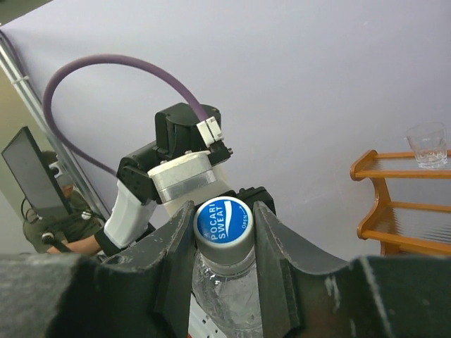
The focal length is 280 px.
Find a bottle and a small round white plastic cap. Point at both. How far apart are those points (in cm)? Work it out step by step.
Bottle: pixel (224, 274), depth ≈ 14.2 cm
Small round white plastic cap: pixel (223, 220), depth ≈ 12.6 cm
Gap in the image plane ≈ 3.1 cm
Depth gap = 14.2 − 12.6 = 1.6 cm
Distance = √(gap in the image plane² + depth gap²) = √(3.1² + 1.6²) = 3.5 cm
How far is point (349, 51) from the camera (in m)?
0.66
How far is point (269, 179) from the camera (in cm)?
75.2
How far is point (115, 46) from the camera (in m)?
0.67
